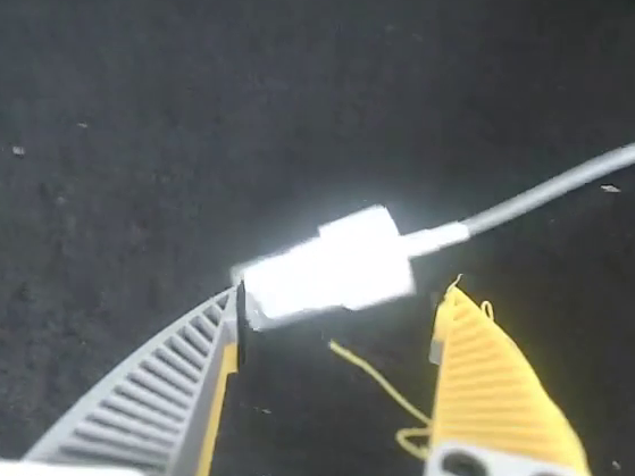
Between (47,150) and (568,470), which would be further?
(47,150)

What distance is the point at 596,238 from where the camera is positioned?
0.479 feet

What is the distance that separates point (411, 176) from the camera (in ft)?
0.449

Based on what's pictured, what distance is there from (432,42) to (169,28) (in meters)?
0.064

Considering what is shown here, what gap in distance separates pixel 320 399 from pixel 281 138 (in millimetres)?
76

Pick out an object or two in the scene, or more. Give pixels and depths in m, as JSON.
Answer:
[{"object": "long thin tube", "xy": [564, 182], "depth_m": 0.141}]

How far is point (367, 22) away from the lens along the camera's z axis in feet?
0.413

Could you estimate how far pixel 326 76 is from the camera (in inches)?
5.04

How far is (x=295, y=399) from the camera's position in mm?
151

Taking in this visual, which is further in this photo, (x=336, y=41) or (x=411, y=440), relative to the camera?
(x=411, y=440)

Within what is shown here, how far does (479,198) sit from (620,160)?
39 mm

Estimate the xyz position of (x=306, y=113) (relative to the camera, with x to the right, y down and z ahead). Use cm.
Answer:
(-0.3, -3.2, 13.0)

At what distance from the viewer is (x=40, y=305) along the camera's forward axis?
0.448ft

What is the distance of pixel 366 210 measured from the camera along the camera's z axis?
0.443 ft

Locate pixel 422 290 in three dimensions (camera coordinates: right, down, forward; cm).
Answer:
(2.9, 1.5, 14.5)

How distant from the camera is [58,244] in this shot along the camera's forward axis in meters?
0.133

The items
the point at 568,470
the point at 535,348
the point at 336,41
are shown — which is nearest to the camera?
the point at 568,470

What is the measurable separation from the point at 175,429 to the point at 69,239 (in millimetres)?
70
